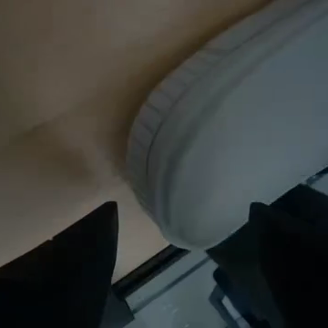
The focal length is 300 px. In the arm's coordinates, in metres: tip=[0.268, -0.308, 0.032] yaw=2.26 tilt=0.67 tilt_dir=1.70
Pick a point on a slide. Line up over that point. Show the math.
Slide: pixel (246, 137)
Going straight down, the gripper lands at: (176, 210)
Offset right in the picture ≈ 0.032 m
Offset up in the picture ≈ 0.022 m
Picture right, in the arm's axes = (cos(yaw), sin(yaw)) = (cos(2.26), sin(2.26)) = (-0.636, 0.772)
Picture up, in the arm's axes = (-sin(yaw), cos(yaw)) = (-0.772, -0.636)
Move = offset right * picture right + offset up * picture up = 0.032 * (-0.636, 0.772) + 0.022 * (-0.772, -0.636) = (-0.037, 0.011) m
Goal = tip + move = (0.268, -0.308) + (-0.037, 0.011) = (0.231, -0.297) m
Length of the move = sqrt((-0.037)^2 + 0.011^2) = 0.039 m
Lined up already (within 0.02 m)? 0.039 >= 0.02, so no
